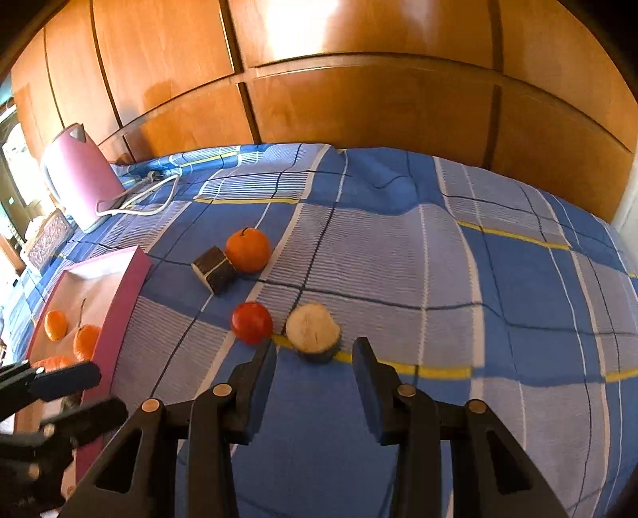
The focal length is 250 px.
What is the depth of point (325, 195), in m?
0.26
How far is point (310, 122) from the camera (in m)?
0.33
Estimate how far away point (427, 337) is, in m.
0.15
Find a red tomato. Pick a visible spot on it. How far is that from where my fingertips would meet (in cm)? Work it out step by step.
Where the fingertips would meet: pixel (316, 345), depth ≈ 12.9 cm
Red tomato: pixel (252, 322), depth ≈ 15.6 cm
Ahead = object depth − fingertip depth = 15.6 − 12.9 = 2.7 cm
Right of the fingertips ≈ -4.2 cm
Down from the fingertips ≈ -0.7 cm
Straight-line distance = √(ahead² + right² + down²) = √(2.7² + (-4.2)² + (-0.7)²) = 5.0 cm
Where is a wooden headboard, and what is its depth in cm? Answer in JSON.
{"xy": [359, 111], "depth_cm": 30.0}
